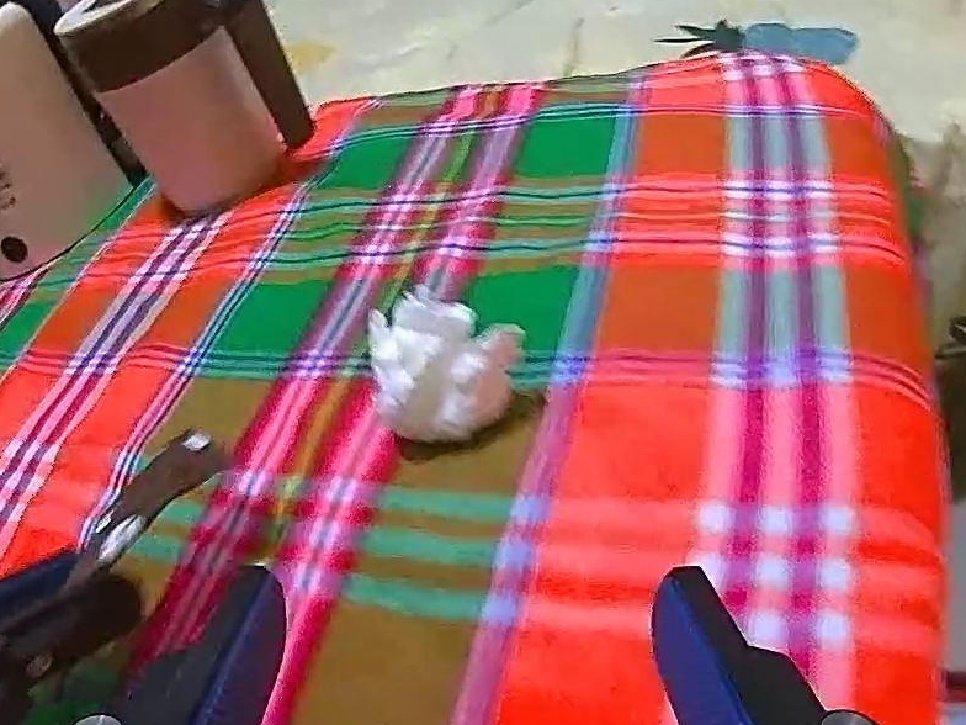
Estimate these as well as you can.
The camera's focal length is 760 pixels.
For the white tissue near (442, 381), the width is 4.3cm.
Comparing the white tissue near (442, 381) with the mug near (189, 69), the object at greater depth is the mug.
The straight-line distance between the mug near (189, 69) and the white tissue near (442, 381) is 23.5cm.
